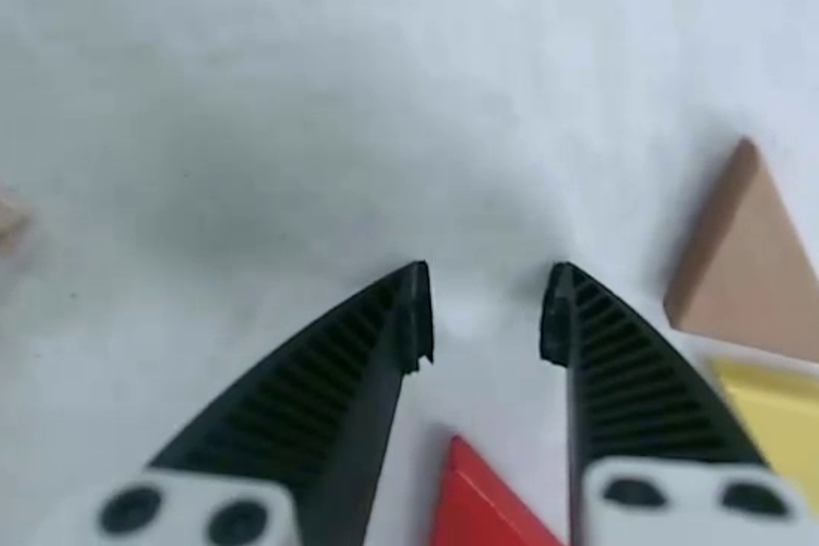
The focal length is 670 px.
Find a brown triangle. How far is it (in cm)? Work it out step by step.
Position in the image: (755, 261)
Opposite edges: (666, 313), (805, 252)
Apparent span = √((805 − 666)² + (313 − 252)²) = 152 px
Real span ≈ 2.4 cm
Distance = focal length × real span ÷ apparent span = 670 × 2.4 ÷ 152 = 10.6 cm
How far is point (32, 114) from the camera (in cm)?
11.4
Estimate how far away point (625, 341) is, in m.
0.101
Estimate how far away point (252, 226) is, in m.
0.121
